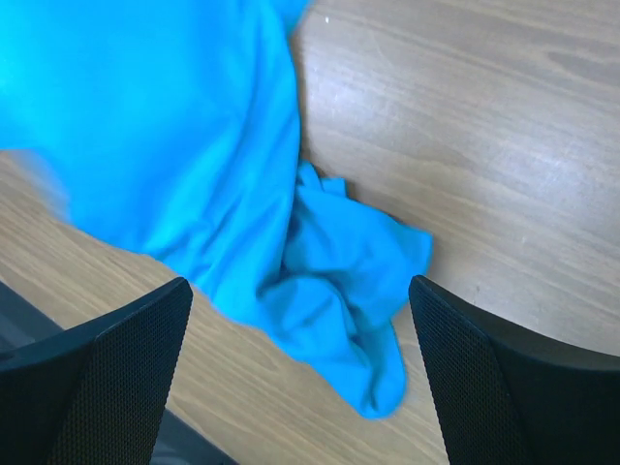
Q: The surface at (442, 365) or the surface at (356, 34), which one's closer? Reply in plain English.
A: Closer: the surface at (442, 365)
Q: Does the surface at (311, 440) lie beyond 5 inches of the camera? True or false?
A: true
Q: Compared with the surface at (261, 294), is the surface at (203, 378) closer to the camera? True or false?
A: false
Q: I need to know: is the surface at (32, 444) over 4 inches from the camera? True or false?
A: false
Q: So is the surface at (581, 134) further from the camera than 20 inches, would you say? True or false?
A: false
